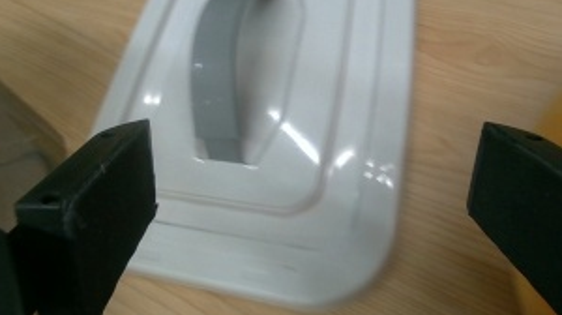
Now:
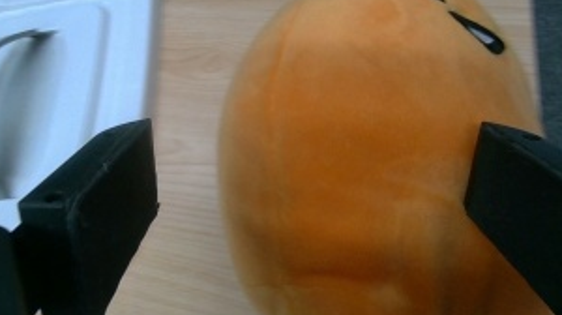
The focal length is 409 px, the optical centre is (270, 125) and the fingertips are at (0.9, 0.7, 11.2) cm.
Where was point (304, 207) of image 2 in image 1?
out of view
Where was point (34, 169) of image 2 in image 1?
[271, 137]
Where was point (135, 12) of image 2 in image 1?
out of view
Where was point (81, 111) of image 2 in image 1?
[328, 81]
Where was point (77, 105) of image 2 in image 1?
[323, 73]
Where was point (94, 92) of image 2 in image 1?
[342, 62]
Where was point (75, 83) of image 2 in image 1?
[318, 46]
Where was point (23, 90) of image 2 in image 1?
[255, 42]
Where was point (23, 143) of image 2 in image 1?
[255, 103]
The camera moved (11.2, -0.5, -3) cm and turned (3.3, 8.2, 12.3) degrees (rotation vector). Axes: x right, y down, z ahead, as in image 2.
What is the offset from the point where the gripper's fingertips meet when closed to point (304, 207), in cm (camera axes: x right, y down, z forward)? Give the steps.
Match in image 1: out of view, so can't triangulate
Depth by eye ≈ 10.7 cm
Right of the camera = (x - centre x) · depth / focal length = (304 - 270) · 10.7 / 409 = 0.9 cm
Down from the camera = (y - centre y) · depth / focal length = (207 - 125) · 10.7 / 409 = 2.1 cm
From the fingertips = (right, down, depth) - fingertips = (0.9, 2.1, 10.7) - (0.9, 0.7, 11.2) = (0.0, 1.4, -0.5) cm
Between the fingers? maybe
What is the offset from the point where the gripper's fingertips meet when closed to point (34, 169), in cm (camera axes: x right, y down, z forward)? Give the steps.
Match in image 1: (271, 137)
Lens distortion: small
Corrected for the turn = (271, 137) rotated by (-3.3, -8.2, -12.3) degrees = (218, 167)
Disparity in x = 218 - 34 = 184 px
Pixels from centre = 218 - 270 = -52 px
Depth = (focal length · move right - pixels from centre · move ahead) / disparity = (409 · 11.2 - (-52) · (-3)) / 184 = (4580.8 - 156) / 184 = 4424.8 / 184 = 24.0 cm
Right of the camera ≈ -14.0 cm
Down from the camera ≈ 2.6 cm
From the fingertips = (right, down, depth) - fingertips = (-14.0, 2.6, 24.0) - (0.9, 0.7, 11.2) = (-14.9, 1.9, 12.8) cm
Between the fingers? no
